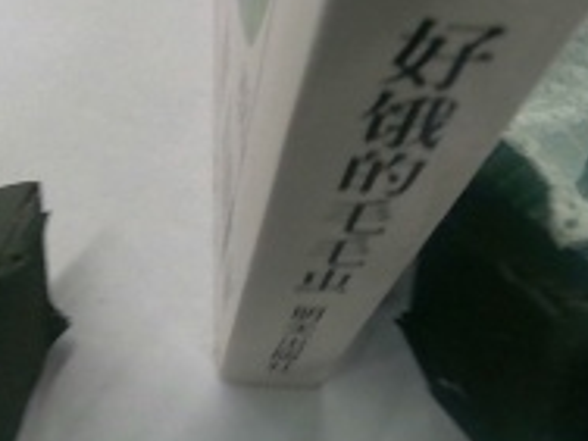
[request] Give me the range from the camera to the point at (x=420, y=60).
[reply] It's roughly 4.4 centimetres from the lens.
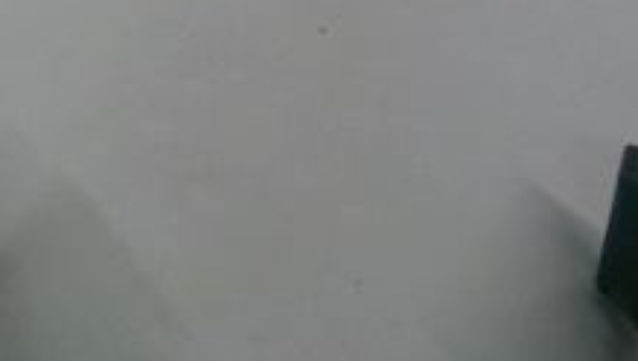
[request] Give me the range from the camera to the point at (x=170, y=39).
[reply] It's roughly 11.2 centimetres from the lens.
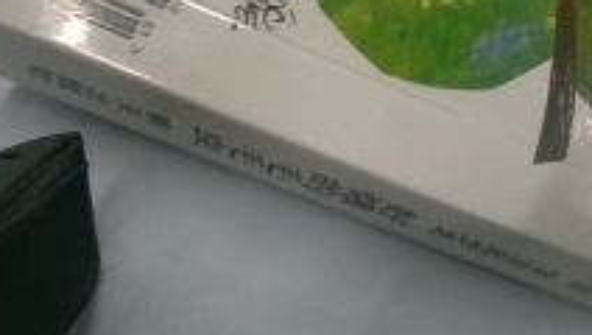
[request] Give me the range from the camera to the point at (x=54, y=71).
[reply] It's roughly 8.9 centimetres from the lens.
